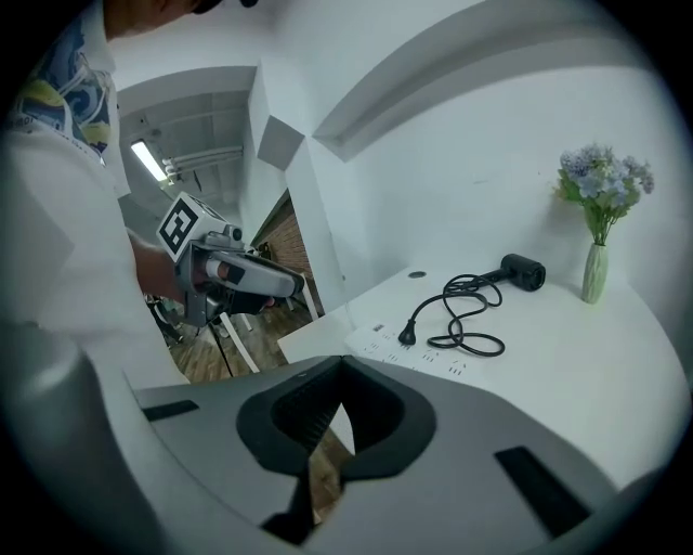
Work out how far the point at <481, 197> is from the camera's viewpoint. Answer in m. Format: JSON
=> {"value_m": 0.397}
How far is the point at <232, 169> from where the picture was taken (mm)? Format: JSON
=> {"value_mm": 2979}
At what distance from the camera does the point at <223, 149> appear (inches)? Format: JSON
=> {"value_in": 79.5}
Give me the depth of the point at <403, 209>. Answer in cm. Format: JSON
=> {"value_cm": 64.2}
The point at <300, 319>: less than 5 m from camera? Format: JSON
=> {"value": true}
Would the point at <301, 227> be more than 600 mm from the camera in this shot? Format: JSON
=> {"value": true}
